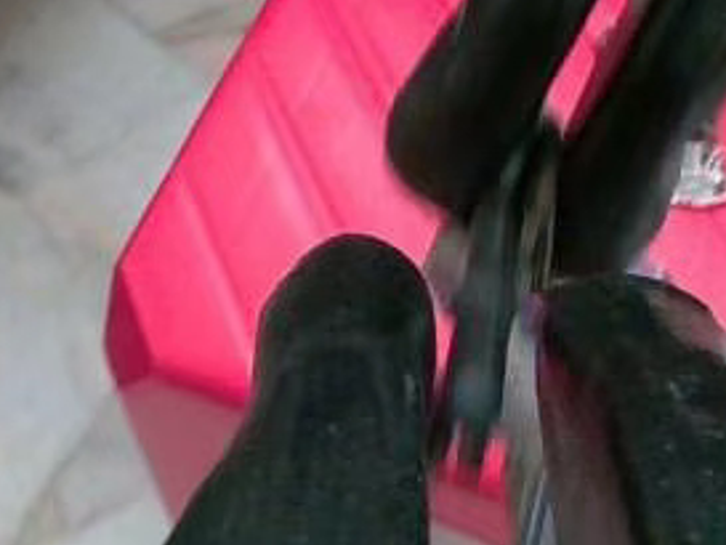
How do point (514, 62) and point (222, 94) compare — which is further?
point (222, 94)

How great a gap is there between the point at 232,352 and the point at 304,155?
91mm

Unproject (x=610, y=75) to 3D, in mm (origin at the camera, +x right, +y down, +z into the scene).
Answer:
(29, -23, 125)

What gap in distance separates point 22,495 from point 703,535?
2.783 feet

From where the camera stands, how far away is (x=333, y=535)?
0.063m

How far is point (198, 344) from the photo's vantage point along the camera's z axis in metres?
0.419

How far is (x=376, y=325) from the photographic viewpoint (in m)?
0.085

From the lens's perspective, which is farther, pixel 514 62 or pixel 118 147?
pixel 118 147

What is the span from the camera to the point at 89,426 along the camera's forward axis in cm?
86.8

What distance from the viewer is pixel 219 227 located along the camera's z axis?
1.443 feet

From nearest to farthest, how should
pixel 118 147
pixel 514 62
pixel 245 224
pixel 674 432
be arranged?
pixel 674 432 < pixel 514 62 < pixel 245 224 < pixel 118 147

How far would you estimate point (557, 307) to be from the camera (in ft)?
0.303

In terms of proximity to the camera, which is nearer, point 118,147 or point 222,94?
point 222,94

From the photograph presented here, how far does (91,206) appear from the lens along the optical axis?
955mm

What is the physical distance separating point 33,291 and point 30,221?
68mm

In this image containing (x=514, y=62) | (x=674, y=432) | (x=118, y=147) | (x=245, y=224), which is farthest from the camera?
(x=118, y=147)

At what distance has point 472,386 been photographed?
11.1cm

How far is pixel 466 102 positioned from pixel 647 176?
2.5 centimetres

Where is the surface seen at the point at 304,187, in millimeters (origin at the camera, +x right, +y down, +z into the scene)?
(-24, -35, 446)

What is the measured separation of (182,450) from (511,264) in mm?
396

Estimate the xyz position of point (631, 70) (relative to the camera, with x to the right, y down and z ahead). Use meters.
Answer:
(0.031, -0.023, 0.123)

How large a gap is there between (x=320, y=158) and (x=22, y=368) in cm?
52.7

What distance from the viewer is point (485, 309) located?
0.114 meters
